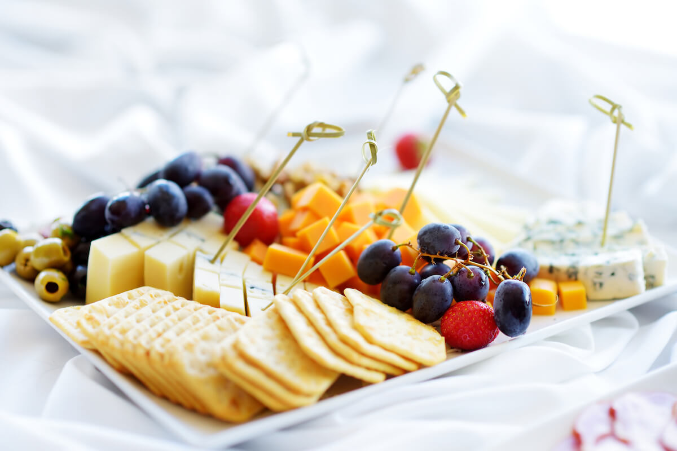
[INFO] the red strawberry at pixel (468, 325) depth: 39.7 cm
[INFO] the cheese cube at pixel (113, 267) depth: 42.5 cm
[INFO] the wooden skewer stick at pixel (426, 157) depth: 44.7 cm
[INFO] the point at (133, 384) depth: 37.3 cm
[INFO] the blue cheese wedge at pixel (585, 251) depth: 47.4 cm
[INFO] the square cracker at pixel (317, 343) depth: 36.8 cm
